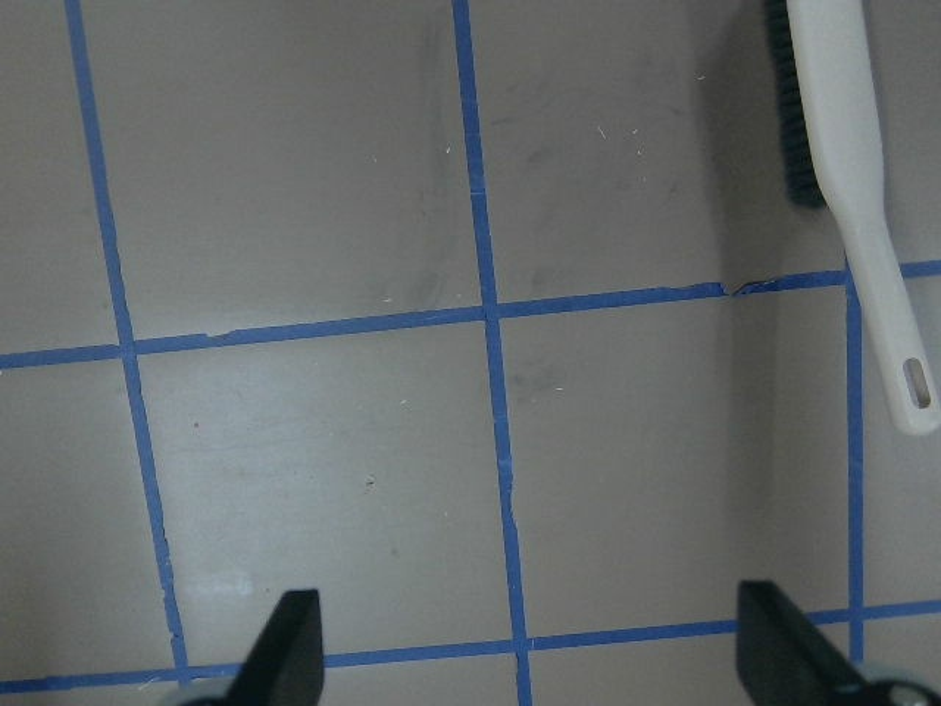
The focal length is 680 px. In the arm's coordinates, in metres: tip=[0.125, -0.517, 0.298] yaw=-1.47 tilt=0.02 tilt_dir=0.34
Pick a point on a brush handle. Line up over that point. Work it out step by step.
Brush handle: pixel (828, 28)
Going straight down, the gripper lands at: (497, 404)
Offset right in the picture ≈ 0.185 m
Offset up in the picture ≈ 0.213 m
Picture right, in the arm's axes = (cos(yaw), sin(yaw)) = (cos(-1.47), sin(-1.47)) = (0.101, -0.995)
Picture up, in the arm's axes = (-sin(yaw), cos(yaw)) = (0.995, 0.101)
Move = offset right × picture right + offset up × picture up = 0.185 × (0.101, -0.995) + 0.213 × (0.995, 0.101) = (0.231, -0.163) m
Goal = tip + move = (0.125, -0.517) + (0.231, -0.163) = (0.356, -0.680) m
Length of the move = √(0.231² + (-0.163)²) = 0.283 m
Lined up before the move (within 0.02 m)? 0.283 ≥ 0.02, so no
